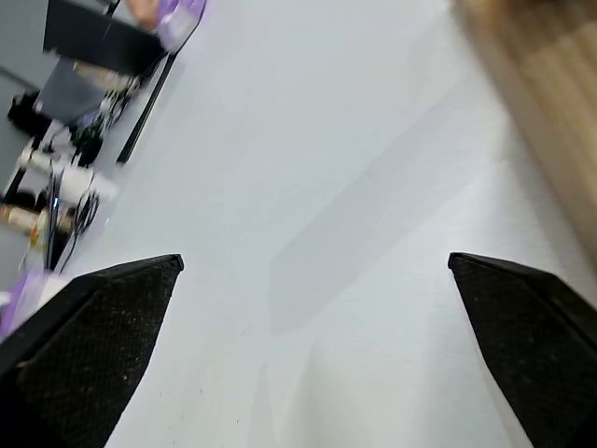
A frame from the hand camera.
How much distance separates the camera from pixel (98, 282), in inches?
approx. 2.6in
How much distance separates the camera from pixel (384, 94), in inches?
approx. 6.5in
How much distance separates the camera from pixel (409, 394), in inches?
approx. 4.1in
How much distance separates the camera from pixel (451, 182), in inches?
approx. 4.8in
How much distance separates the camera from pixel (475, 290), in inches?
approx. 3.3in
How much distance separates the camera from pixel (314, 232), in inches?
approx. 6.4in
